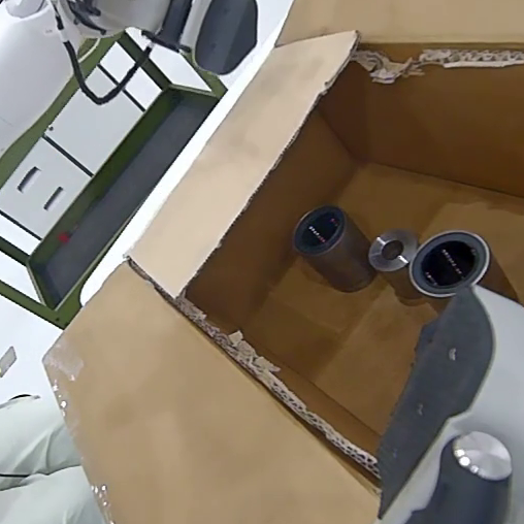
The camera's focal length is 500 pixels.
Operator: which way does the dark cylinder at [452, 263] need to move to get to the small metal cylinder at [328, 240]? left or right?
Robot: left
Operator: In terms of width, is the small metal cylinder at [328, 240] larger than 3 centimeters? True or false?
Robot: True.
